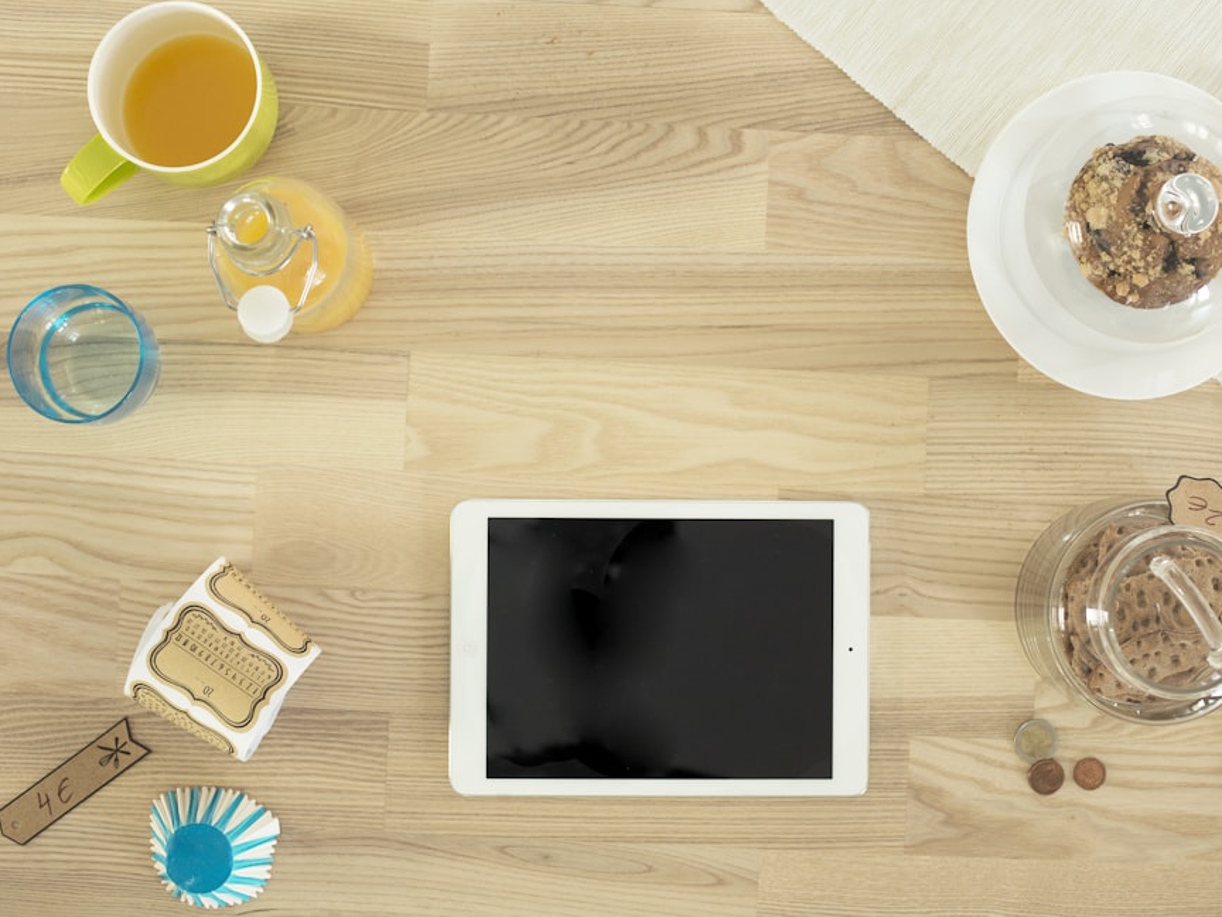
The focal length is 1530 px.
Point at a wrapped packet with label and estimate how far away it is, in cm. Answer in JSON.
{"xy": [219, 661], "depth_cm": 83.0}
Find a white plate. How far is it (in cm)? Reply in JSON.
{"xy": [1054, 276], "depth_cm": 83.3}
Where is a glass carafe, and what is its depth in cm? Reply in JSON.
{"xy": [287, 259], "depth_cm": 81.6}
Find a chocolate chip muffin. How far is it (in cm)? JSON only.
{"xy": [1136, 228], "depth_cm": 80.2}
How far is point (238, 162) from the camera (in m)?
0.848
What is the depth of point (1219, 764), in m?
0.884
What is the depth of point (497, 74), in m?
0.887
